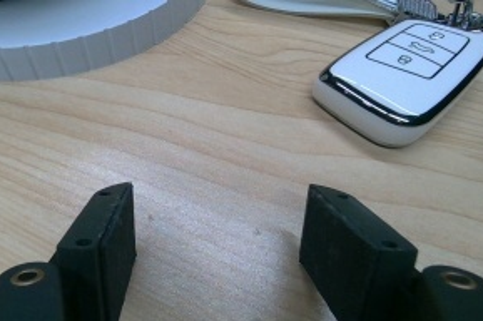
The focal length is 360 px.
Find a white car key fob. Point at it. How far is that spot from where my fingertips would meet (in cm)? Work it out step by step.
Where the fingertips would meet: pixel (218, 221), depth ≈ 11.2 cm
White car key fob: pixel (388, 87), depth ≈ 12.1 cm
Forward = object depth - fingertip depth = 12.1 - 11.2 = 0.9 cm
Right of the fingertips ≈ 5.8 cm
Down from the fingertips ≈ -4.4 cm
Straight-line distance = √(forward² + right² + down²) = √(0.9² + 5.8² + (-4.4)²) = 7.3 cm
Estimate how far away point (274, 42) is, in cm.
15.5
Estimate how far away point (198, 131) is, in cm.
13.1
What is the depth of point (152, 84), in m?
0.14
